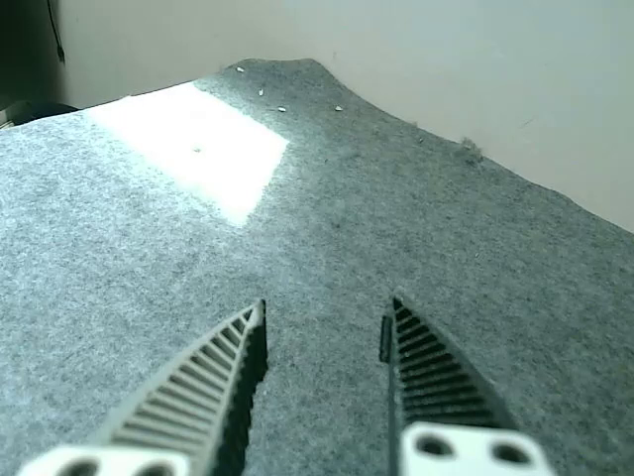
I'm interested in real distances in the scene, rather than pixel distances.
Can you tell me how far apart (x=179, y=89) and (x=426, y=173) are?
0.757ft

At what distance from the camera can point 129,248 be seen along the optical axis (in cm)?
26.5

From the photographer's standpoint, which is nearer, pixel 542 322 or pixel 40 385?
pixel 40 385

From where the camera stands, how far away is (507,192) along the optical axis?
364mm

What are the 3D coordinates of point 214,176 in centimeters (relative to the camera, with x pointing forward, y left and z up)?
(32.3, 7.3, 4.7)

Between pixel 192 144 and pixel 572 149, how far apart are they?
30.3 cm

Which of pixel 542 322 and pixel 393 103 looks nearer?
pixel 542 322

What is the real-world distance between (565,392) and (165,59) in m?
0.665

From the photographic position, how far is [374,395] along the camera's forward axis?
8.79 inches

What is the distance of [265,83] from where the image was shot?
434 mm

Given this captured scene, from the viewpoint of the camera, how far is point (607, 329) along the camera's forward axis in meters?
0.275

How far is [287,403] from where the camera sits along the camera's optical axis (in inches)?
8.42

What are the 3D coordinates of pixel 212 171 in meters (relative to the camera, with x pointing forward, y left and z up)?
(0.327, 0.076, 0.052)

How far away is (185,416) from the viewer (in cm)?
8.6

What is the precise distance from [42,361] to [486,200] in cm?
31.1

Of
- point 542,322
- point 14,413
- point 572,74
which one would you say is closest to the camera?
point 14,413

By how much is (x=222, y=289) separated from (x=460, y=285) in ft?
0.485

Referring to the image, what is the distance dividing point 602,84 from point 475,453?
1.209 ft

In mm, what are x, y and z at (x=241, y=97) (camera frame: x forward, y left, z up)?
(409, 68, 131)

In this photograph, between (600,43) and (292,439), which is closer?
(292,439)

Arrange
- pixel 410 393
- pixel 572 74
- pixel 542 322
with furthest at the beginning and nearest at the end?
1. pixel 572 74
2. pixel 542 322
3. pixel 410 393

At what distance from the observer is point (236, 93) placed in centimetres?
41.2

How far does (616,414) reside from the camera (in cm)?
23.5
